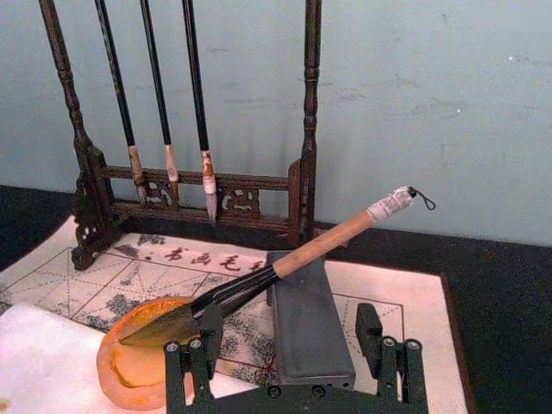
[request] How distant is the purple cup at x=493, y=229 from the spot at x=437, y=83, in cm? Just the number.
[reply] not visible
[request] Point to a grey block.
[reply] x=306, y=323
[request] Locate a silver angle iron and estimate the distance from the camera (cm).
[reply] not in the image
[request] Estimate how far from the lens the spot at x=492, y=401 is. [cm] Just the number.
[reply] 24.0
